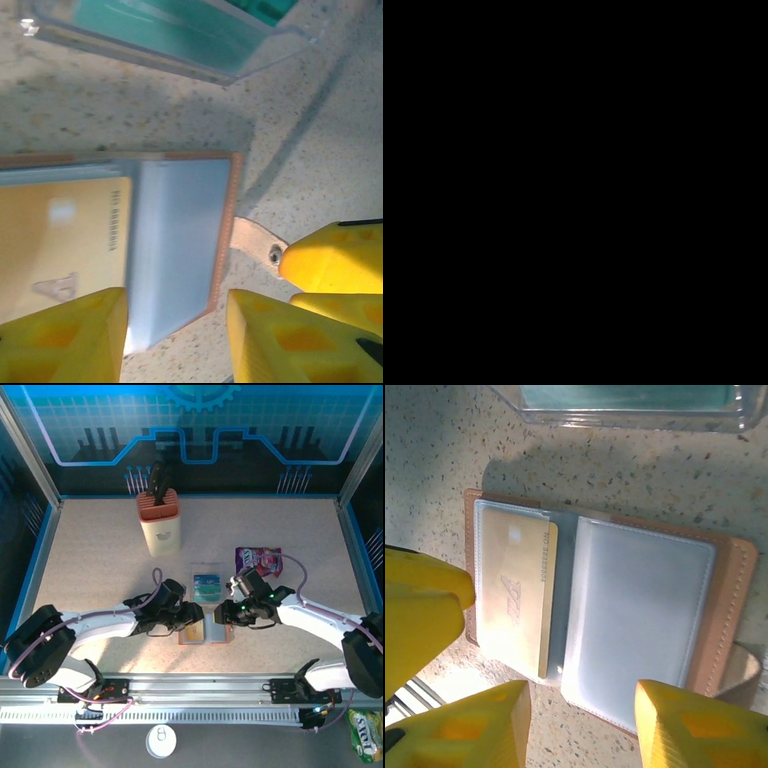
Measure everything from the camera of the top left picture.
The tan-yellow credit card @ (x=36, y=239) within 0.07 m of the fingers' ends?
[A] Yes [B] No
A
